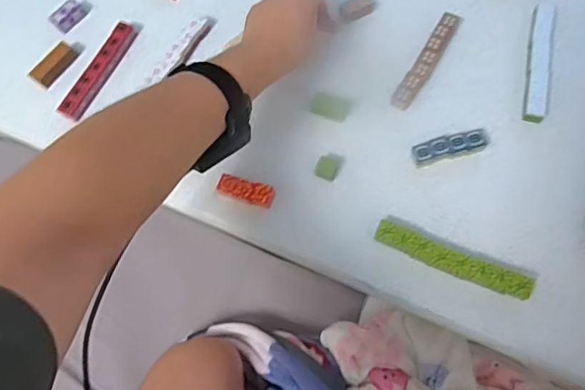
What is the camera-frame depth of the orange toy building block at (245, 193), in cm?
56.7
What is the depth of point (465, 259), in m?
0.51
